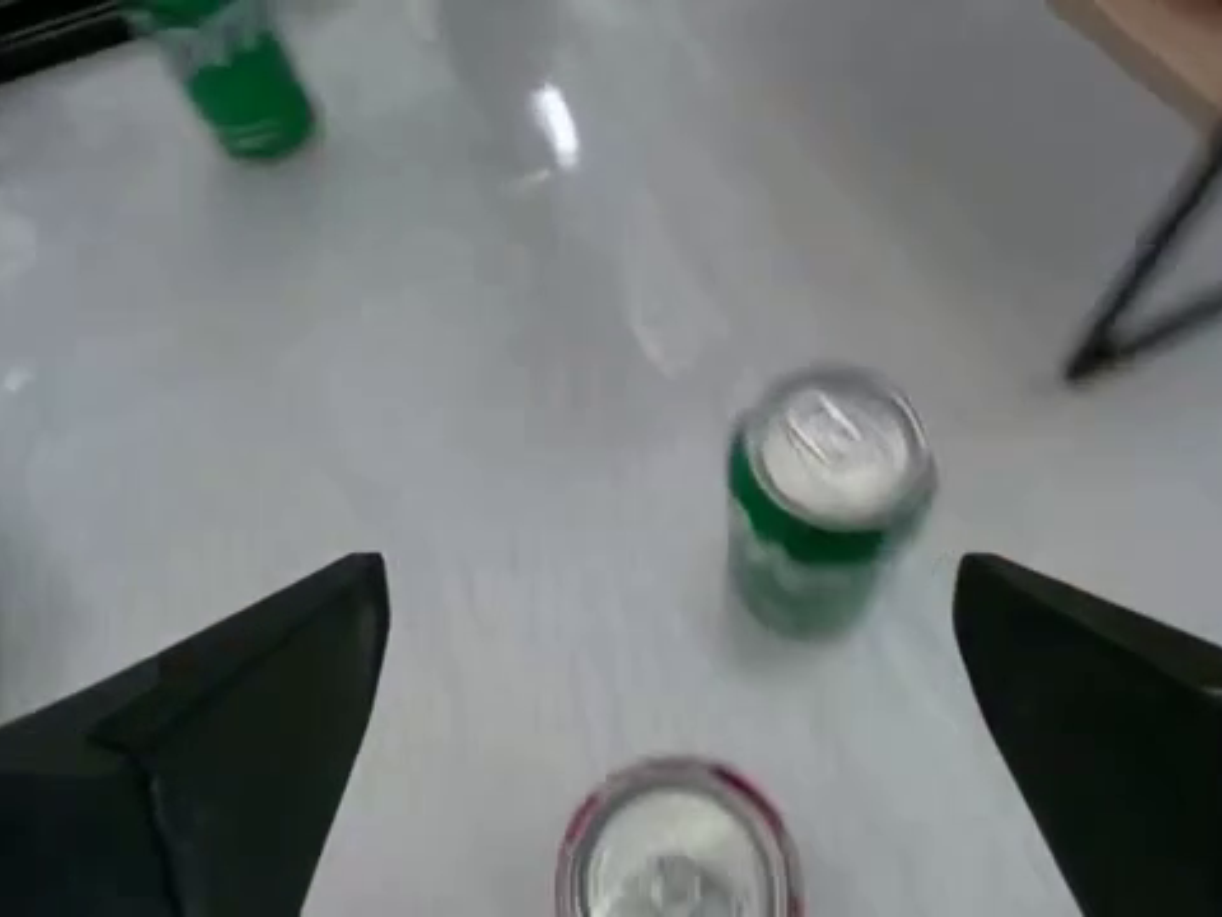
Would the green Sprite can at pixel 828,447 go between two walls 13 cm apart?
Yep.
